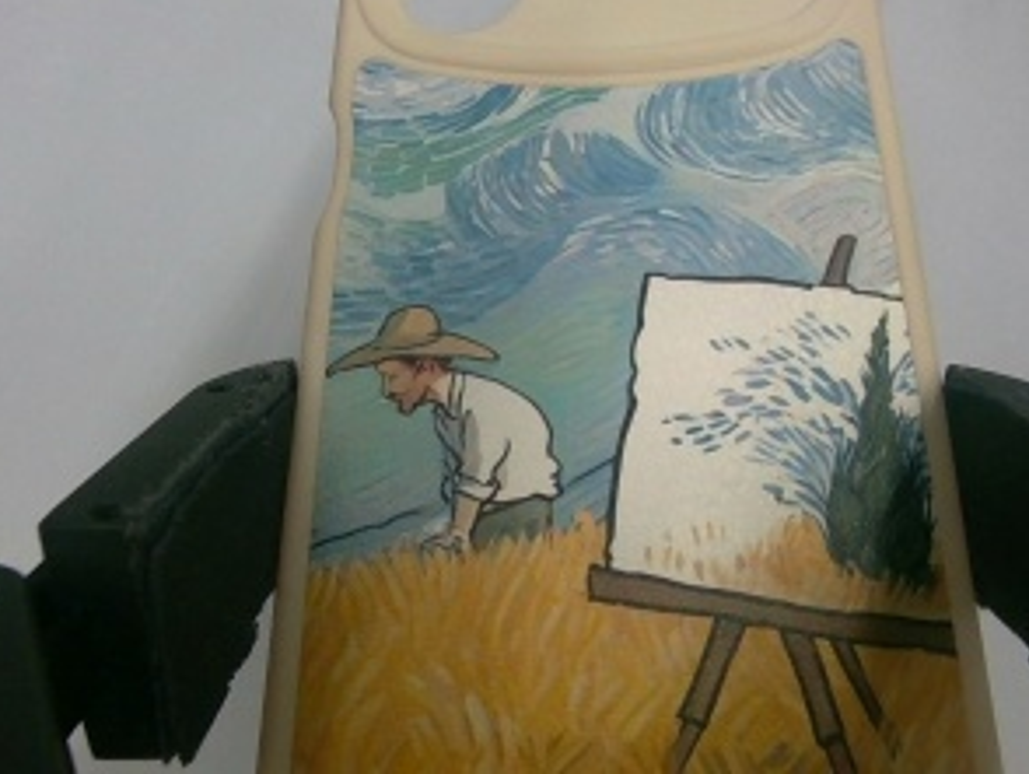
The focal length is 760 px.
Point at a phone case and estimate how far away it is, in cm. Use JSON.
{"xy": [624, 558], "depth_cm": 7.5}
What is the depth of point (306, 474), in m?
0.08
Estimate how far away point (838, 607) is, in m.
0.07
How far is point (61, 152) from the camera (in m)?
0.24
